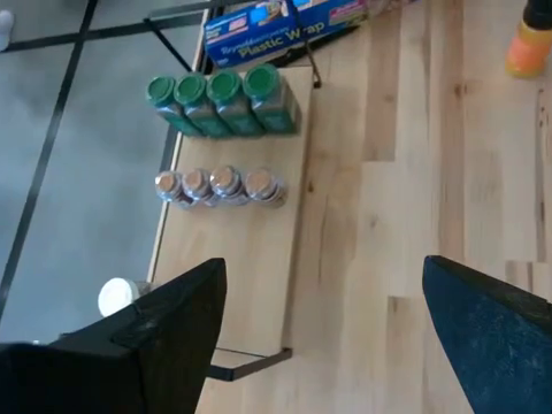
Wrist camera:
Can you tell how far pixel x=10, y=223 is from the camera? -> 1.9 m
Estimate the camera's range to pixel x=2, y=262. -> 1.9 m
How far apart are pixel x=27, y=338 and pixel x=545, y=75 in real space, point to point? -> 2.0 m
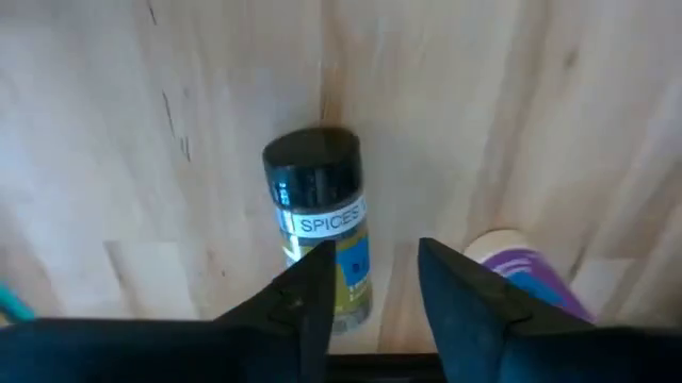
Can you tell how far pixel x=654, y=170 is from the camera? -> 0.2 m
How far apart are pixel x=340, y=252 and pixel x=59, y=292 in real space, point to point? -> 0.2 m
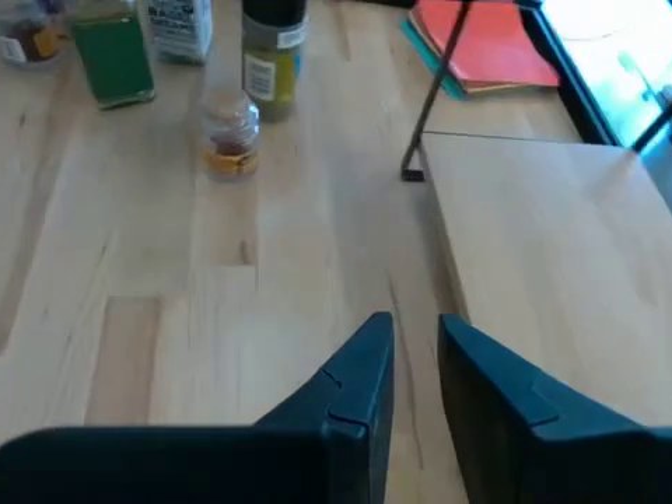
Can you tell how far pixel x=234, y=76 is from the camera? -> 0.4 m
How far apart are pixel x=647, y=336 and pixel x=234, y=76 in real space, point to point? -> 0.4 m
